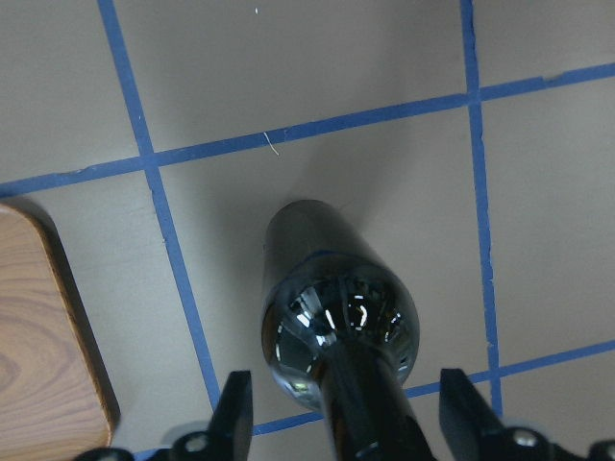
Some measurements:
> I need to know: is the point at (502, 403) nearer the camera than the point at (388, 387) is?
No
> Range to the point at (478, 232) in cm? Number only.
35.9
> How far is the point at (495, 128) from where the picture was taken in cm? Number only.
33.8
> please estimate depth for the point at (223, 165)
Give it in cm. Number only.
32.3
